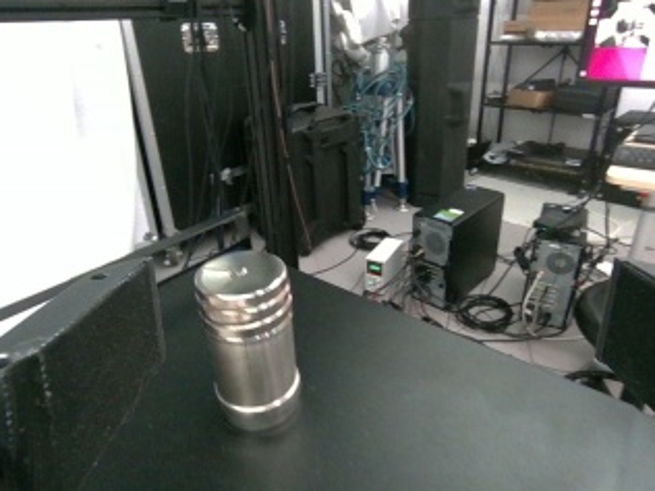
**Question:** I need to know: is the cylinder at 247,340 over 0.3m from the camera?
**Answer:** No

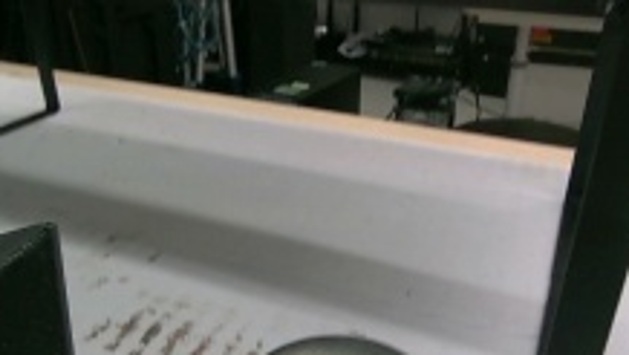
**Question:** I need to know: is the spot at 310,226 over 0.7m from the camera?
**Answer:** No

